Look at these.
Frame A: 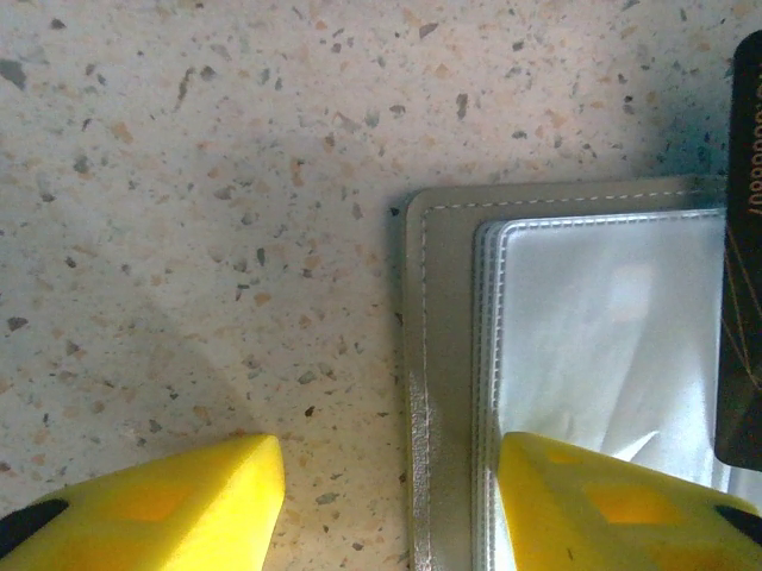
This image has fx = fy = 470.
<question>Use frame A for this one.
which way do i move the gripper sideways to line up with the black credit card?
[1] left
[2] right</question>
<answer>[2]</answer>
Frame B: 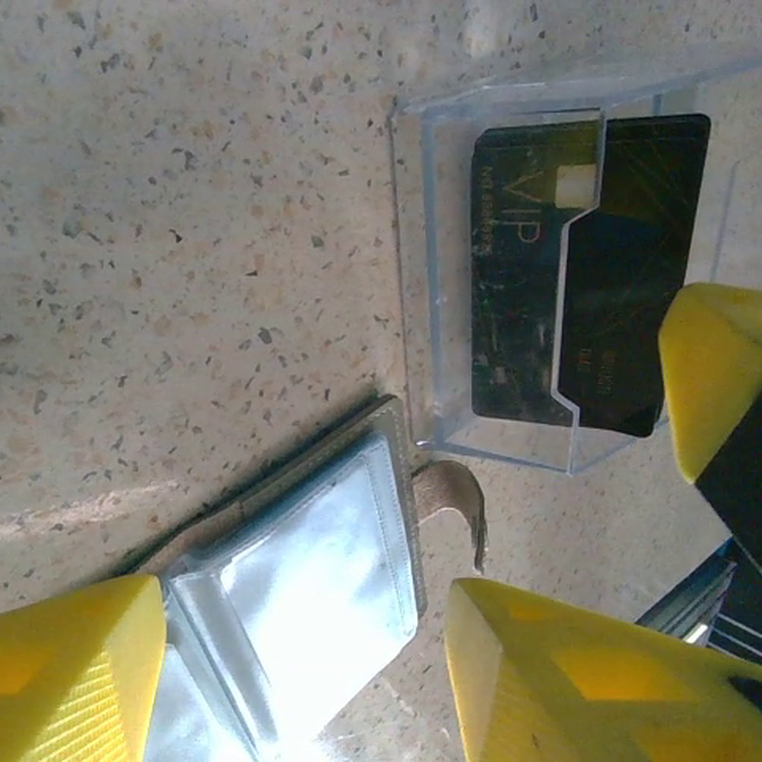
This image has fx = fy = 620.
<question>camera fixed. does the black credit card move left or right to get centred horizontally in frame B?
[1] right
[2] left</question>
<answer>[2]</answer>
